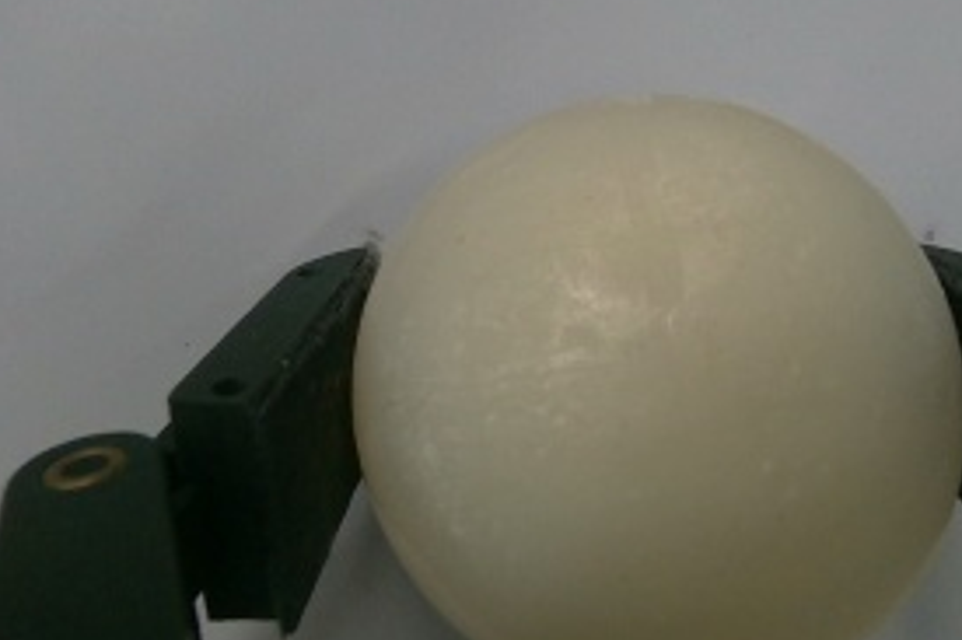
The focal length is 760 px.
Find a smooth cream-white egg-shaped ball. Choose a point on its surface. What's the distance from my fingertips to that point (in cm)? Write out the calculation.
Where the fingertips would meet: pixel (628, 302), depth ≈ 11.4 cm
Smooth cream-white egg-shaped ball: pixel (659, 403), depth ≈ 6.8 cm
Forward = object depth − fingertip depth = 6.8 − 11.4 = -4.6 cm
Right of the fingertips ≈ -0.1 cm
Down from the fingertips ≈ 0.6 cm
Straight-line distance = √(forward² + right² + down²) = √((-4.6)² + (-0.1)² + 0.6²) = 4.6 cm
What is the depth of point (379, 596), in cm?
9.3
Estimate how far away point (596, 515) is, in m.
0.067
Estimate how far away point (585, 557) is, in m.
0.067
